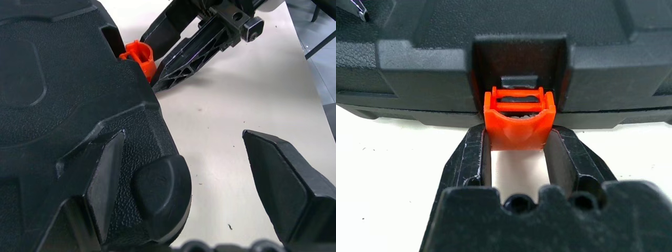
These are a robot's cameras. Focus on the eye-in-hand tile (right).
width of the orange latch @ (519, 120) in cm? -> 3.0
